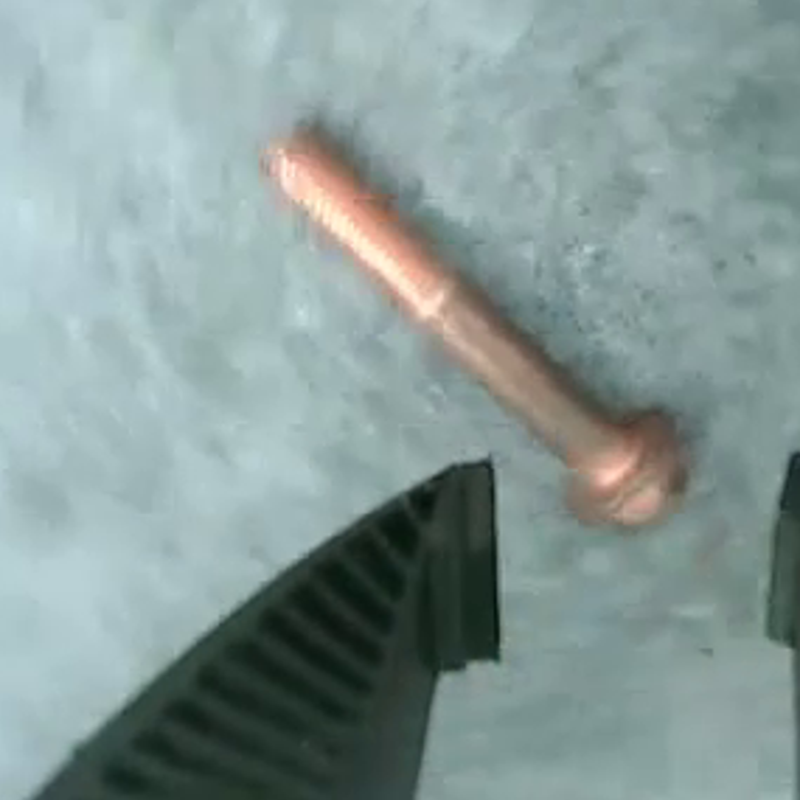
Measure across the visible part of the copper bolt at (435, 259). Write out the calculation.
Real size: about 7.9 cm
Endpoints: (311, 124), (666, 510)
Apparent size = sqrt((666 - 311)^2 + (510 - 124)^2) = 524 px
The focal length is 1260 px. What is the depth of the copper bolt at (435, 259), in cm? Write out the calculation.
Depth = focal length * real size / apparent size = 1260 * 7.9 / 524 = 19.0 cm
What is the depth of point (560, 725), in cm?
22.1
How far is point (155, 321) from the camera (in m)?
0.186
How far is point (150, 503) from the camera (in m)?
0.200
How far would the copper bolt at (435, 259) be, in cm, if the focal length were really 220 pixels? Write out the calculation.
Depth = focal length * real size / apparent size = 220 * 7.9 / 524 = 3.3 cm
